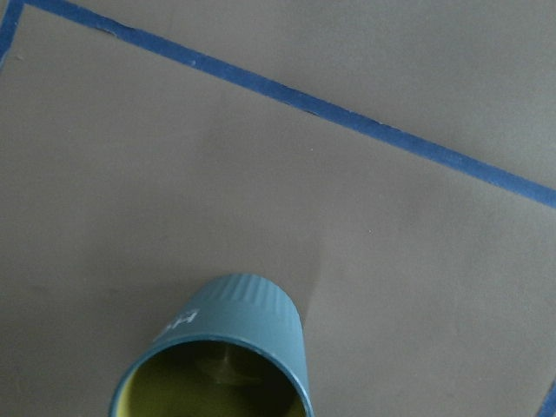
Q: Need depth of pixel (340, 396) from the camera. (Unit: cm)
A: Around 26.3 centimetres
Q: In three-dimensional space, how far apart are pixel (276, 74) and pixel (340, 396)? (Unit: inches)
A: Around 8.2 inches
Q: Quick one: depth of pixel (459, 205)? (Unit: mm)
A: Around 247 millimetres
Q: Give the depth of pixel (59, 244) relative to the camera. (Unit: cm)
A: Around 25.6 centimetres
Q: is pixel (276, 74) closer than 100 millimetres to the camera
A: No
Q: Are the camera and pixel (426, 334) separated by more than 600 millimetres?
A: No
